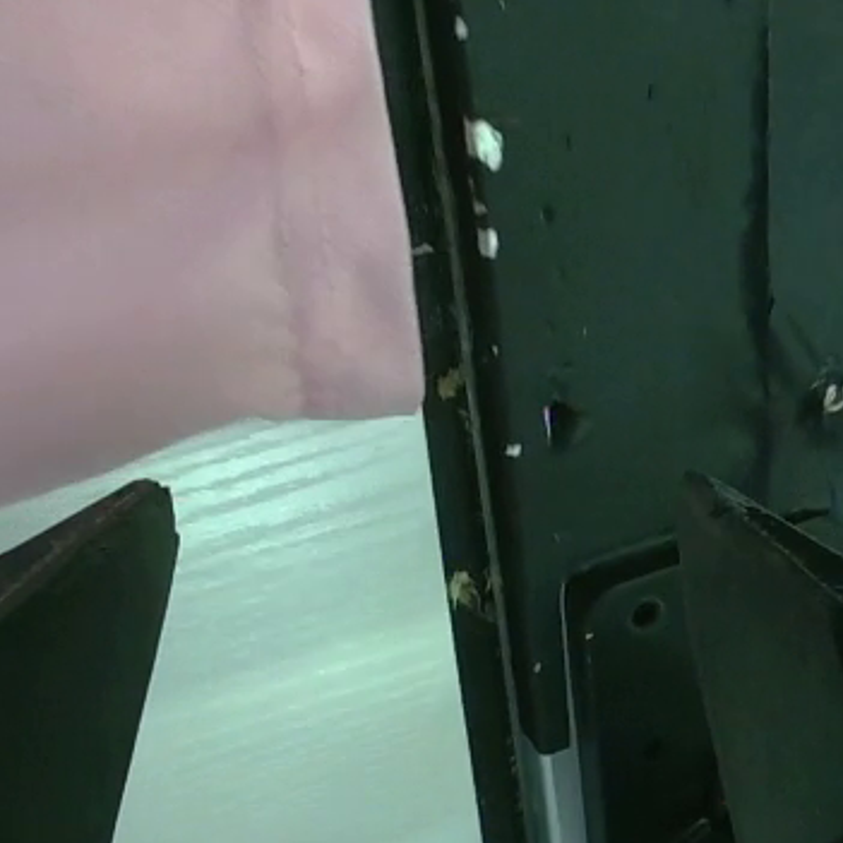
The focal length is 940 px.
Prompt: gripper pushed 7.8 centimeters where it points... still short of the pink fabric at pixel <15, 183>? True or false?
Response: false

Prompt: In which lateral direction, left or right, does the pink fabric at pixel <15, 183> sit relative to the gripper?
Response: left

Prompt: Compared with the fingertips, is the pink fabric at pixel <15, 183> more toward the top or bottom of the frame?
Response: top

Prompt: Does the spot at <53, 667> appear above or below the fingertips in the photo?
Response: below

